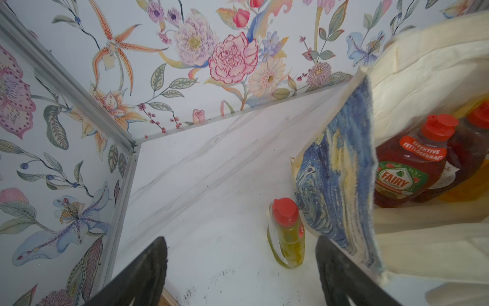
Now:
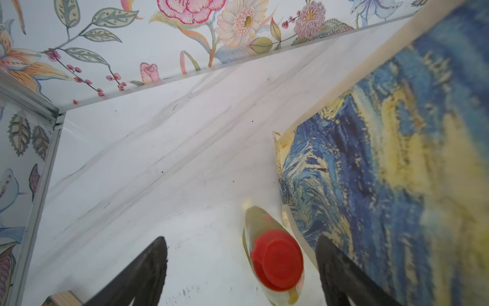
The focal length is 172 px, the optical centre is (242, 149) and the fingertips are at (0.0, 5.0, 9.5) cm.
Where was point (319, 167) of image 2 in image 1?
[312, 171]
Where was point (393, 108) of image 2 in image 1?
[336, 137]
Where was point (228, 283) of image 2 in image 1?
[255, 268]
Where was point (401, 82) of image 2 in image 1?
[338, 126]
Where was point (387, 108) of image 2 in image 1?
[334, 138]
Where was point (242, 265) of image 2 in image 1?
[267, 256]
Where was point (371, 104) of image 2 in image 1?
[331, 136]
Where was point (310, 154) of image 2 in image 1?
[309, 166]
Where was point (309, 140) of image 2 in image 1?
[310, 158]
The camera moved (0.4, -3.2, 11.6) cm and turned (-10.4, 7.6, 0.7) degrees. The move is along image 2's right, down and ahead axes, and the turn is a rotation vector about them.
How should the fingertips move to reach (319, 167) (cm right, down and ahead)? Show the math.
Same point in image 1: (312, 171)
Lens distortion: small
With the camera's turn undone = (312, 171) rotated by (10.4, -7.6, -0.7) degrees = (286, 139)
Shift in x = 286 - 319 = -33 px
Pixels from centre = 286 - 242 = 44 px
Depth = (focal length × move right - pixels from centre × move ahead) / shift = (172 × 0.4 - 44 × 11.6) / (-33) = (68.8 - 510.4) / (-33) = -441.6 / (-33) = 13.4 cm
Right of the camera = (x - centre x) × depth / focal length = (319 - 242) × 13.4 / 172 = 6.0 cm
Down from the camera = (y - centre y) × depth / focal length = (167 - 149) × 13.4 / 172 = 1.4 cm
Offset = (right, down, depth) - fingertips = (6.0, 1.4, 13.4) - (0.0, 5.0, 9.5) = (6.0, -3.6, 3.9) cm
Is that point where the fingertips would close? no
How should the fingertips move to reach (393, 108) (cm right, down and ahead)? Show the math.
Same point in image 1: (336, 137)
Lens distortion: small
With the camera's turn undone = (336, 137) rotated by (10.4, -7.6, -0.7) degrees = (310, 106)
Shift in x = 310 - 393 = -83 px
Pixels from centre = 310 - 242 = 68 px
Depth = (focal length × move right - pixels from centre × move ahead) / shift = (172 × 0.4 - 68 × 11.6) / (-83) = (68.8 - 788.8) / (-83) = -720 / (-83) = 8.7 cm
Right of the camera ≈ 7.7 cm
Down from the camera ≈ -1.9 cm
Offset = (right, down, depth) - fingertips = (7.7, -1.9, 8.7) - (0.0, 5.0, 9.5) = (7.7, -6.9, -0.8) cm
Is that point where the fingertips would close? no
